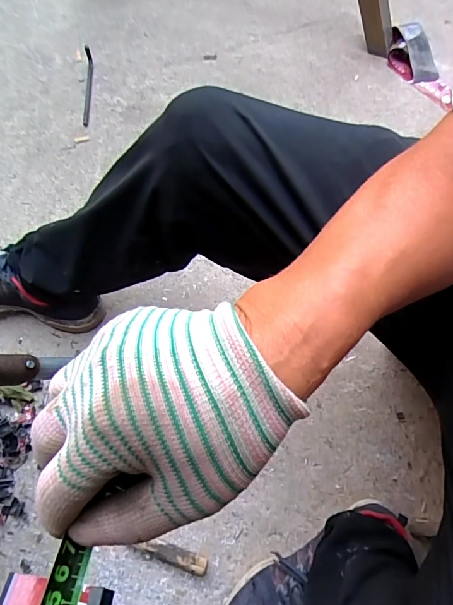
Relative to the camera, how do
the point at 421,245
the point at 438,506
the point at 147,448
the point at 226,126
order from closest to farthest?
the point at 147,448 → the point at 421,245 → the point at 226,126 → the point at 438,506

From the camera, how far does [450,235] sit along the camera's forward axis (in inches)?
8.88

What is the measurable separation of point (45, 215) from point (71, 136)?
0.713ft

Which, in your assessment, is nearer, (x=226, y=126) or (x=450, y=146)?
(x=450, y=146)

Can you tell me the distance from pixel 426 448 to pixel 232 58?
3.347 feet

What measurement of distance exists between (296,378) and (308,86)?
1044 millimetres

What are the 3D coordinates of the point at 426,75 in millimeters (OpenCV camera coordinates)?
(496, -562, 1006)

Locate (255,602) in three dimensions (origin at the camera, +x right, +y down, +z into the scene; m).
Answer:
(0.038, 0.394, 0.534)

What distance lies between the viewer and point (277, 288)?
8.33 inches

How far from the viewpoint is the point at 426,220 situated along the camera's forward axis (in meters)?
0.222

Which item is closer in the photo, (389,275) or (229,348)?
(229,348)

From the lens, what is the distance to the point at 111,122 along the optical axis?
953 millimetres

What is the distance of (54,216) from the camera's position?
0.841 m

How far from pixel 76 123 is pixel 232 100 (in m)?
0.713

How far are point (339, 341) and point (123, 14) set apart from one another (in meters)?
1.319

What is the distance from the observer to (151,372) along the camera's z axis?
174 millimetres

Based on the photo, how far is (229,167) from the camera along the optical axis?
1.213 feet

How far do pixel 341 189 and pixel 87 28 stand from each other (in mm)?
1089

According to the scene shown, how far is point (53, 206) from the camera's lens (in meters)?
0.855

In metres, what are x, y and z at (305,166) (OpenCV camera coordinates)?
(0.070, -0.121, 0.362)

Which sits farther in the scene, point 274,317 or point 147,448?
point 274,317

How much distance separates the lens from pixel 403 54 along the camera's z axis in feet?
3.299

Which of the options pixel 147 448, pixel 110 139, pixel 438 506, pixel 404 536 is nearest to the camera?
pixel 147 448
